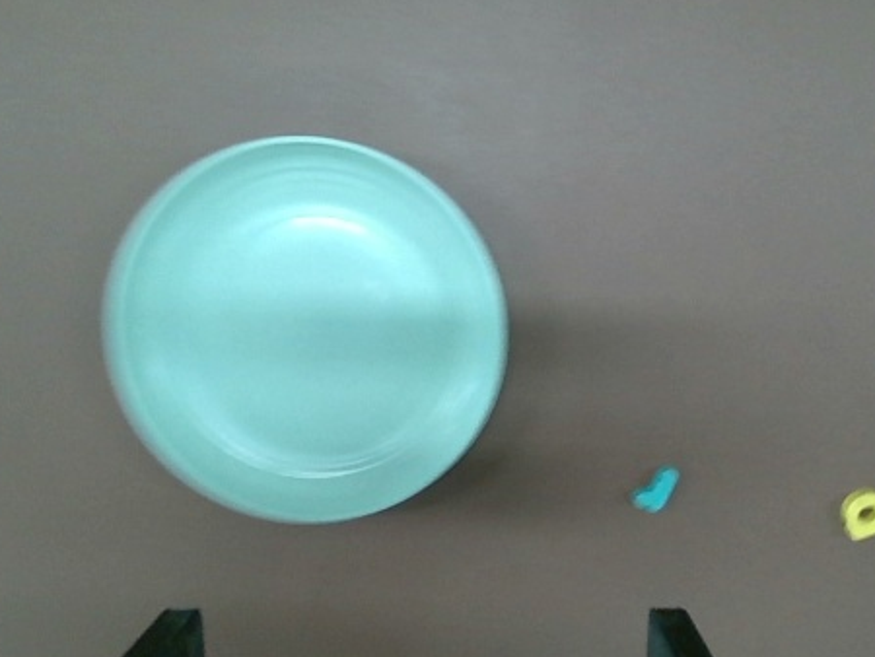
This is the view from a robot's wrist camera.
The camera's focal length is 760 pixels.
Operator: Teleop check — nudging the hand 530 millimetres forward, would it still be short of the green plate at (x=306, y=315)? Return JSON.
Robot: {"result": false}
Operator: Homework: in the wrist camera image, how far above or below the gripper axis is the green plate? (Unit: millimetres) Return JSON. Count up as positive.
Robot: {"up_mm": 54}
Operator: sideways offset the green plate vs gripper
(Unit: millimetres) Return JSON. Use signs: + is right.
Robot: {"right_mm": -79}
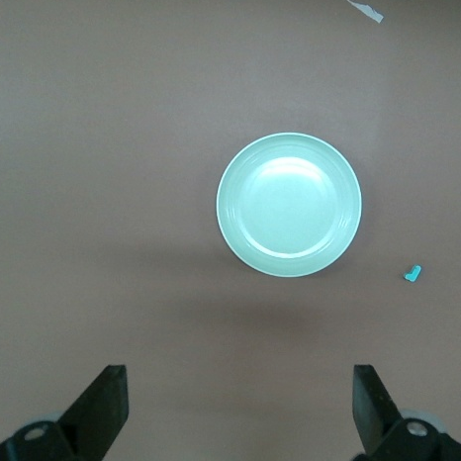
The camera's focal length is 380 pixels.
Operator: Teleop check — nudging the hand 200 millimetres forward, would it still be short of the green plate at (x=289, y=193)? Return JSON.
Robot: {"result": true}
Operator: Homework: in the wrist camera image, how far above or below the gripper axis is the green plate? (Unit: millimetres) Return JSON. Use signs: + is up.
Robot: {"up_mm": 77}
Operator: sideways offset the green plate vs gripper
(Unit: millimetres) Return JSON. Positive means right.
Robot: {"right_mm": 43}
